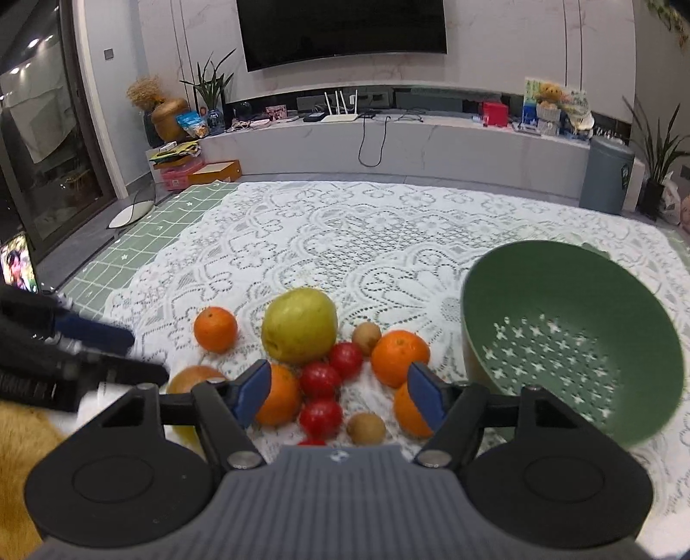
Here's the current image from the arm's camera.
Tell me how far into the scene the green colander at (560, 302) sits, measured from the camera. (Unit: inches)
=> approximately 10.1in
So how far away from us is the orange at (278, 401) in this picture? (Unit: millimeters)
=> approximately 218mm
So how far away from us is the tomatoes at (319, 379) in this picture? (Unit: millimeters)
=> approximately 237mm
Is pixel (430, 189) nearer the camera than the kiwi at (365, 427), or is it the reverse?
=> the kiwi at (365, 427)
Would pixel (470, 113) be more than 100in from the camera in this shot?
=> no
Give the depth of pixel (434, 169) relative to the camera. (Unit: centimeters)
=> approximately 157.9cm
